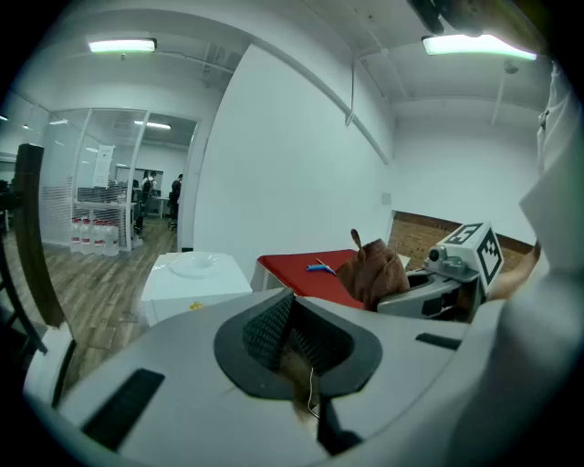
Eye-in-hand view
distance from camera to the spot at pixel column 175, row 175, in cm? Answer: around 354.1 cm
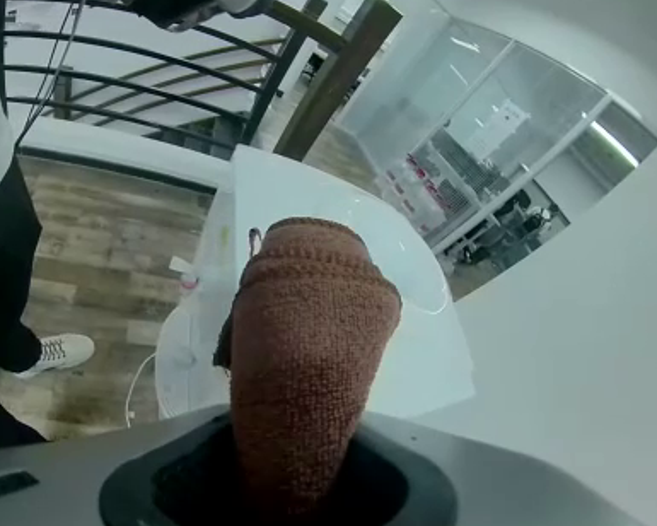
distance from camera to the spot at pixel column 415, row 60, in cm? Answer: around 321.6 cm
